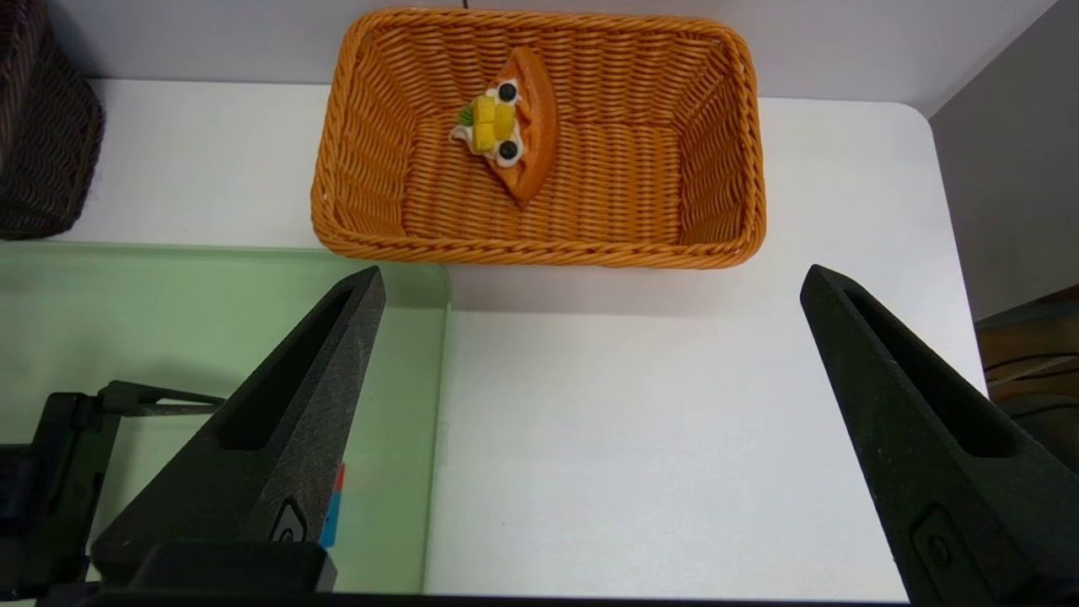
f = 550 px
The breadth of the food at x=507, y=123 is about 7 cm.
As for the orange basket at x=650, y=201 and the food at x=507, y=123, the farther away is the orange basket.
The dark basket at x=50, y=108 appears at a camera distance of 41 cm.
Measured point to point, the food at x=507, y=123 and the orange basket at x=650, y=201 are 13 cm apart.
